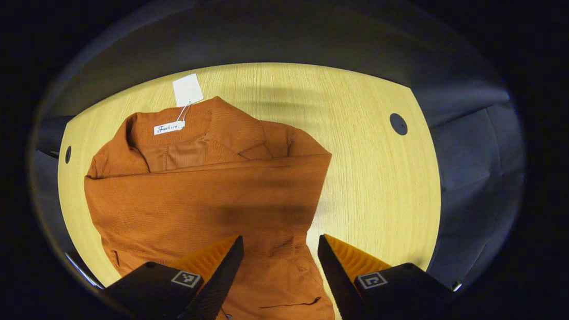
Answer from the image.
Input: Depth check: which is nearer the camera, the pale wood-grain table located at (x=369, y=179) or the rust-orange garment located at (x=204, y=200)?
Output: The rust-orange garment.
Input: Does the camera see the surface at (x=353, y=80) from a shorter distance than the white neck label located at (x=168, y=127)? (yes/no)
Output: No.
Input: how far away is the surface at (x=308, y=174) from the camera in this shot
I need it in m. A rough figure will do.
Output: 0.22 meters.
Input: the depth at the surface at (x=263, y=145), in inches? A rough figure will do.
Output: 9 inches.
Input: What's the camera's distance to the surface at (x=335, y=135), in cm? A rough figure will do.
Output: 25 centimeters.
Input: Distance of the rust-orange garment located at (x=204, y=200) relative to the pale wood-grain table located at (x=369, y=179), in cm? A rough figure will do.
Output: 25 centimeters.
